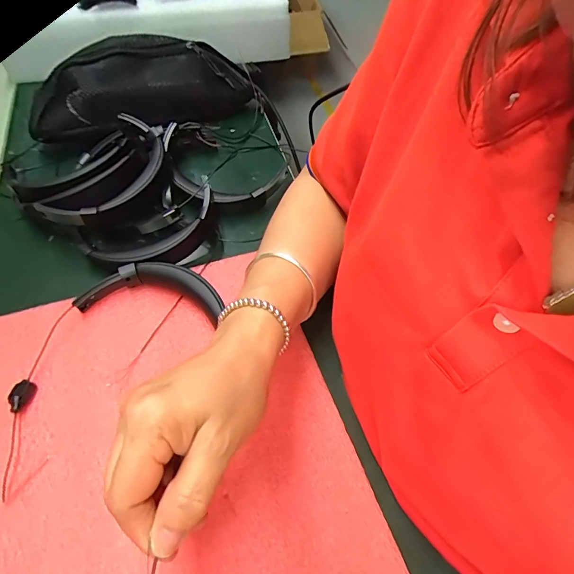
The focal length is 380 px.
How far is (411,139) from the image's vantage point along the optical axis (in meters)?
0.217

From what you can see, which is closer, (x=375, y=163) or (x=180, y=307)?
(x=375, y=163)

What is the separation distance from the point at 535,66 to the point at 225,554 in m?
0.311

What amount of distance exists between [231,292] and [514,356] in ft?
0.804

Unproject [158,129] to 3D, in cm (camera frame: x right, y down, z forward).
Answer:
(-15.1, -18.5, 44.3)

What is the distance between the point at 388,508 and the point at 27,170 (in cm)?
49.3

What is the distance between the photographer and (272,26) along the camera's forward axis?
61.5 cm

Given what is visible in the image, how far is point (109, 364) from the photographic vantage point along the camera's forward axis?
31.4 cm

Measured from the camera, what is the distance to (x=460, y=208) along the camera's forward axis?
19.7 cm

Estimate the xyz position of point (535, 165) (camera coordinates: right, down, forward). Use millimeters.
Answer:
(100, -49, 151)

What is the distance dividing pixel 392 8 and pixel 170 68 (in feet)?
1.100

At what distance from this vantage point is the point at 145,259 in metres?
0.350

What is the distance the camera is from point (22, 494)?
26.2cm

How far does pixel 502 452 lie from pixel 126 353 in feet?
0.916

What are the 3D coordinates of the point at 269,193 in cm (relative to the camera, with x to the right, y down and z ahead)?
(-2.0, -10.6, 43.1)

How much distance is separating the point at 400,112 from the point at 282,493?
265 mm

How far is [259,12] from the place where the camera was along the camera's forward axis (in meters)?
0.589

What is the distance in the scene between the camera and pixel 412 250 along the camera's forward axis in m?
0.220

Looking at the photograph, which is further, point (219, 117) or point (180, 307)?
point (219, 117)

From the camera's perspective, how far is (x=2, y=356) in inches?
12.38

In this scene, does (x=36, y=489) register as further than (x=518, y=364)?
Yes

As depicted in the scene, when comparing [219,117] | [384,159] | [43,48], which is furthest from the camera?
[219,117]

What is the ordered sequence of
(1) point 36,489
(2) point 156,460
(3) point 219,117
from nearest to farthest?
(2) point 156,460, (1) point 36,489, (3) point 219,117
